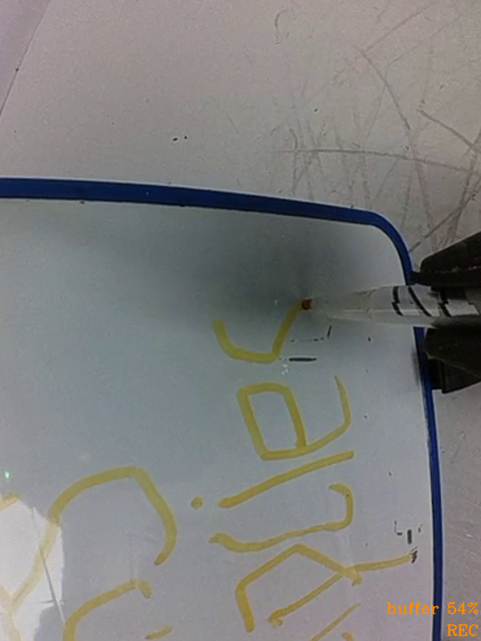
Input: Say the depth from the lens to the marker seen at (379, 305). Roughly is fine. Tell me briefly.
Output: 11 cm, roughly.
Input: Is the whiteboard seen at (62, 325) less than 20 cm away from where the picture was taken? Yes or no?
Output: Yes.
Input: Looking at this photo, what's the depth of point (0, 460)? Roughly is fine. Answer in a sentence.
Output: It's about 9 cm away.
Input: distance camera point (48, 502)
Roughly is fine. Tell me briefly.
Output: Estimated at 9 cm.
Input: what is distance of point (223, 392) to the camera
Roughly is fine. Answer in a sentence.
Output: The depth is 12 cm.
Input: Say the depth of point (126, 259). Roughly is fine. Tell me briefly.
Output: Roughly 11 cm.
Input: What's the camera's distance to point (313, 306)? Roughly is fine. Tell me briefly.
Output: Roughly 14 cm from the viewpoint.
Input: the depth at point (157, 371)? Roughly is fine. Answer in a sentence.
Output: The camera is 11 cm from point (157, 371).
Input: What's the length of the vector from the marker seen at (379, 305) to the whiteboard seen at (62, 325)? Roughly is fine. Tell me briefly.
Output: Around 8 cm.
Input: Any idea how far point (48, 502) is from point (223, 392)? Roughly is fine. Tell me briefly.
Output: 5 cm
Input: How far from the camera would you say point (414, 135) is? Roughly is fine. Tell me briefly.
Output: Around 20 cm.
